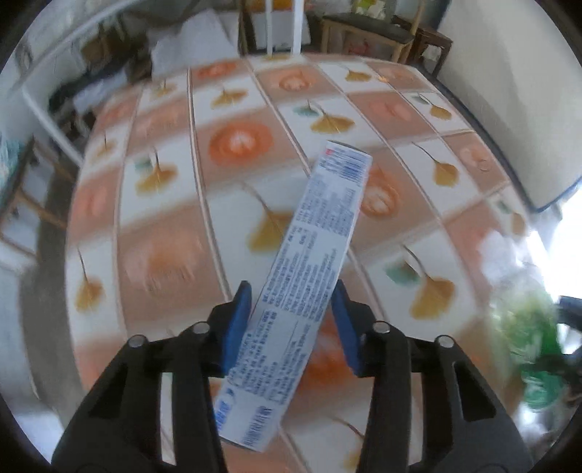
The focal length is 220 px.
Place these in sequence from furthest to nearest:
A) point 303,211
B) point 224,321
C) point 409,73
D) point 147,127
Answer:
point 409,73
point 147,127
point 303,211
point 224,321

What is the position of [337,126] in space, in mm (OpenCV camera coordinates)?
(49, -115, 222)

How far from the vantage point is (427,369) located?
0.061 meters

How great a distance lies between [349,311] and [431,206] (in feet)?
0.515

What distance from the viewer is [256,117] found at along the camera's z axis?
22.6cm

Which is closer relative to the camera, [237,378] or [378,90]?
[237,378]

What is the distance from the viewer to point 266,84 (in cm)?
25.6

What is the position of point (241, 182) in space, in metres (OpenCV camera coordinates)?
(-0.045, -0.043, 0.189)

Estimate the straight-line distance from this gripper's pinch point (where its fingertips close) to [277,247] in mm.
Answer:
44

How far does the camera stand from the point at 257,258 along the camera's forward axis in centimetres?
16.3

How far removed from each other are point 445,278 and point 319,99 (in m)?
0.242

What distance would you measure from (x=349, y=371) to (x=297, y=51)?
3.071 feet

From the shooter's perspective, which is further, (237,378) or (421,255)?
(421,255)

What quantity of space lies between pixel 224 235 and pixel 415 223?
0.535ft

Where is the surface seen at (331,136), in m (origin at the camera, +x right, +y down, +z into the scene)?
(0.040, -0.098, 0.215)

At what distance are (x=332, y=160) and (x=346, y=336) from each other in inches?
4.24

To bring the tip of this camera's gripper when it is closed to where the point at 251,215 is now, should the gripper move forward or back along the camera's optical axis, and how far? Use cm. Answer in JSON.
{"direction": "forward", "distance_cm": 4.6}

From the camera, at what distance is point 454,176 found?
20.3 centimetres

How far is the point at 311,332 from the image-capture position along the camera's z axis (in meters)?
0.105

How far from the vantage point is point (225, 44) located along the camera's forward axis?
86.4 cm

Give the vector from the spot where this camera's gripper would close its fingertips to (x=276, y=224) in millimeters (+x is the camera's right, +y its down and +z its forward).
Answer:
(-13, -40, 43)

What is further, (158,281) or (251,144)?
(251,144)

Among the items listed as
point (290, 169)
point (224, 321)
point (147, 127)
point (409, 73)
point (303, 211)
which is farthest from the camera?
point (409, 73)

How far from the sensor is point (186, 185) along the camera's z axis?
0.617 ft

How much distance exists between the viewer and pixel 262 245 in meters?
0.167

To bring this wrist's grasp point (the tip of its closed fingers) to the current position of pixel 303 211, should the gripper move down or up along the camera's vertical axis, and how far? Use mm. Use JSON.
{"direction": "up", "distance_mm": 46}

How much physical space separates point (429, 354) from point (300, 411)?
4.14 inches
